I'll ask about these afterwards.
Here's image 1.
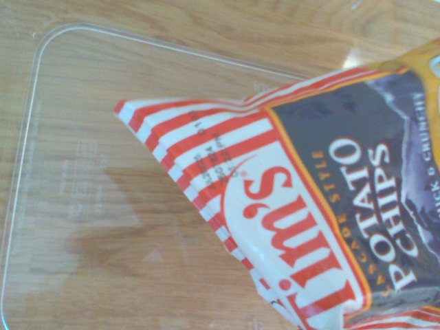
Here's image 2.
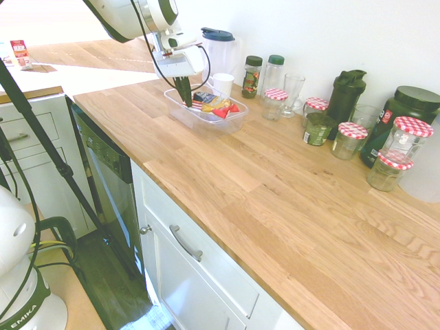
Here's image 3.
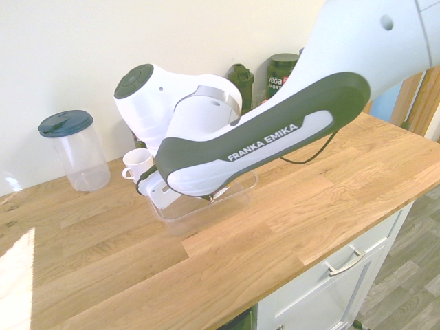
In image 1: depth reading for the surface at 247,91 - 23.0 cm.
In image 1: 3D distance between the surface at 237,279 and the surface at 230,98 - 9.5 cm.
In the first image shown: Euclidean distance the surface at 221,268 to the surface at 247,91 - 9.6 cm.
